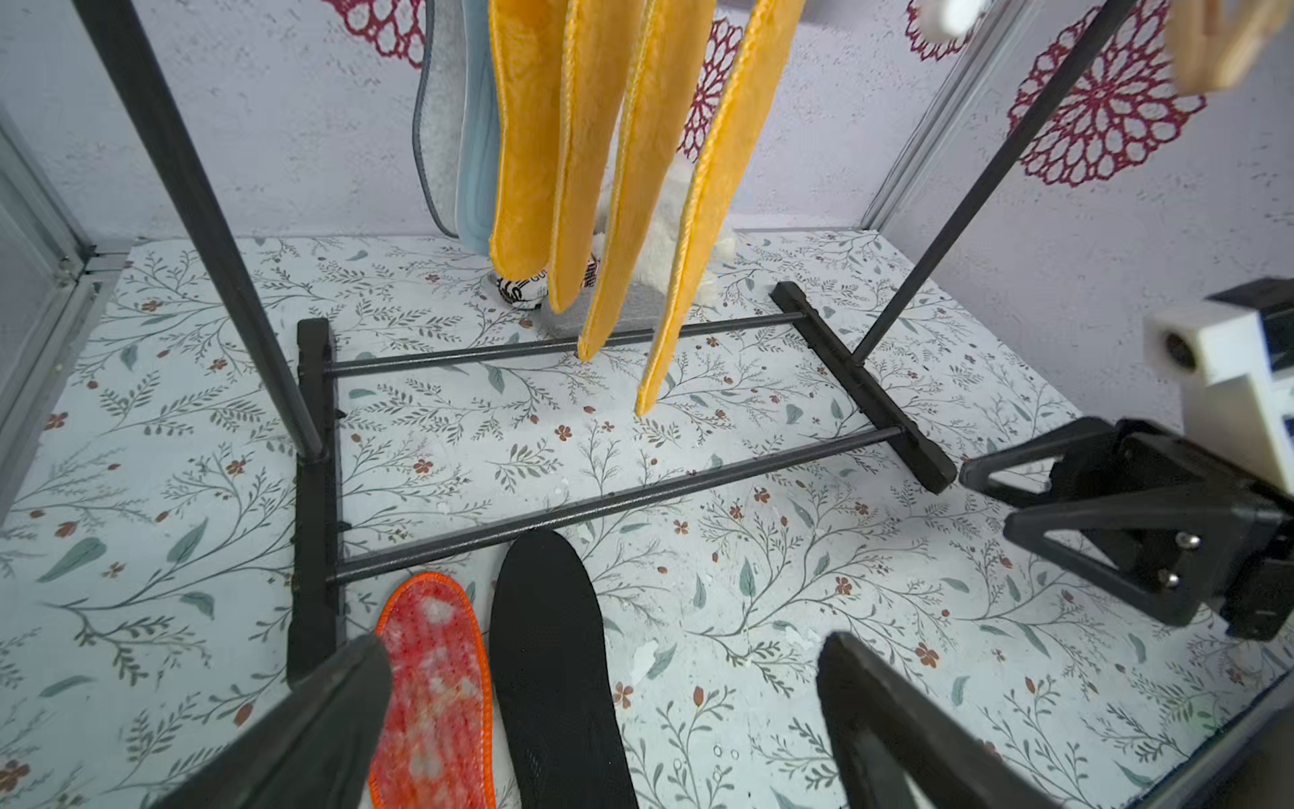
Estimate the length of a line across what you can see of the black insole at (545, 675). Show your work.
True size ≈ 7.2 cm
Edge pixels: (493, 686), (605, 664)
Size in the image = √((605 - 493)² + (686 - 664)²) = 114 px
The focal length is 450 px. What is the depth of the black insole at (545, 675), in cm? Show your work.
Distance from the camera = focal length · true size / size in the image = 450 · 7.2 / 114 = 28.4 cm
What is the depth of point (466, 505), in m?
0.36
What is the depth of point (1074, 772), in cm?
33.0
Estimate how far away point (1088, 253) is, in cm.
65.6
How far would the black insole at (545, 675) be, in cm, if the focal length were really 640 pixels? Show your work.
Distance from the camera = focal length · true size / size in the image = 640 · 7.2 / 114 = 40.4 cm
